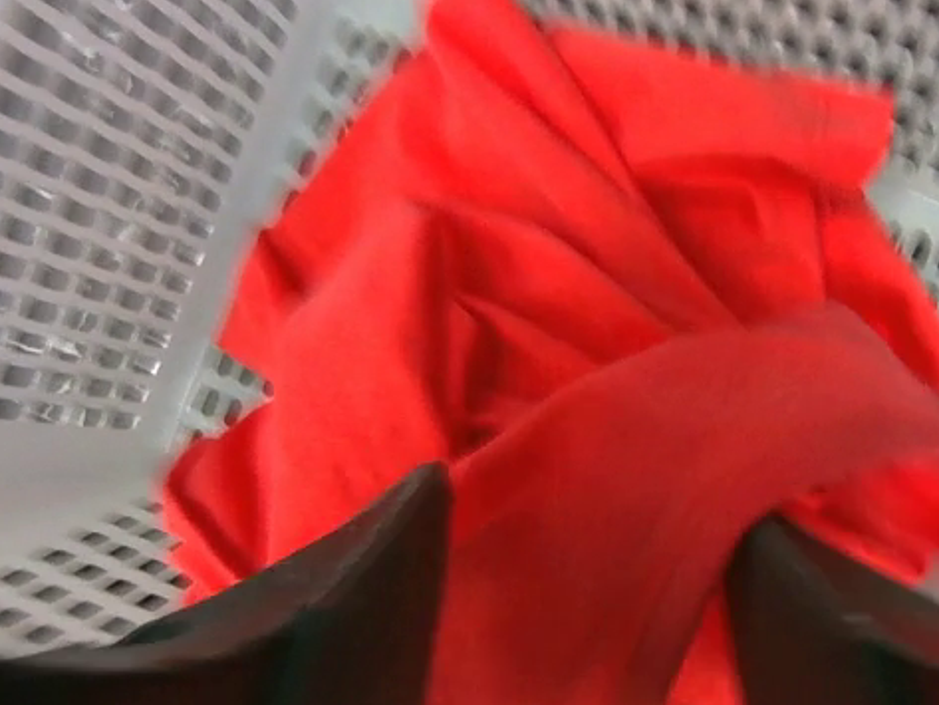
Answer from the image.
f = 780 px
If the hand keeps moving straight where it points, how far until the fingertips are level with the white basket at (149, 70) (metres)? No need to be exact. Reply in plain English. About 0.14 metres, forward only.
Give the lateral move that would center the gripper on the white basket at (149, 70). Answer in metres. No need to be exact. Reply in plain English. About 0.13 metres to the left.
